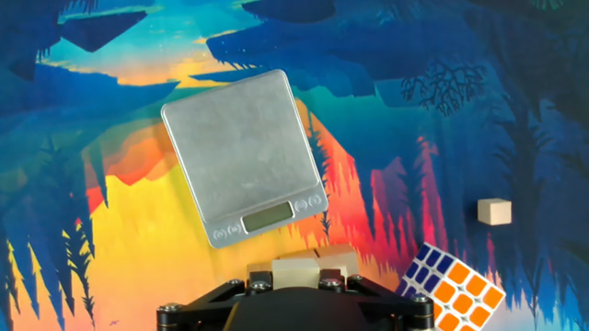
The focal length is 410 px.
[request] Looking at the silver scale, how wide is it (centimetres)?
[reply] It measures about 10.3 centimeters.
[request] Give me the depth of the silver scale. (Unit: centimetres)
[reply] Maybe 33.9 centimeters.
